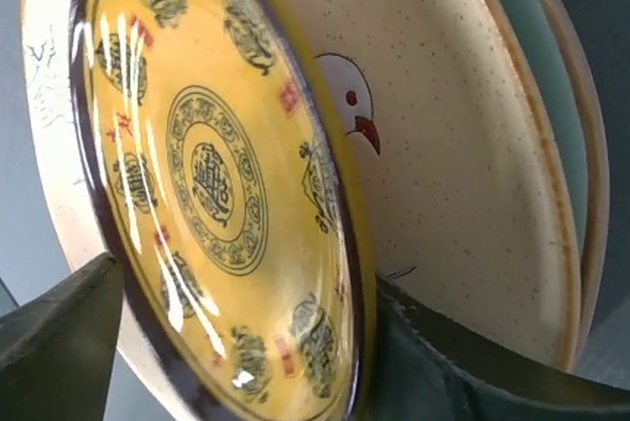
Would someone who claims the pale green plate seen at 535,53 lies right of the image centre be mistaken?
no

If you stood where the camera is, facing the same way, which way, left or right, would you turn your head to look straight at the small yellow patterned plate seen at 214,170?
left

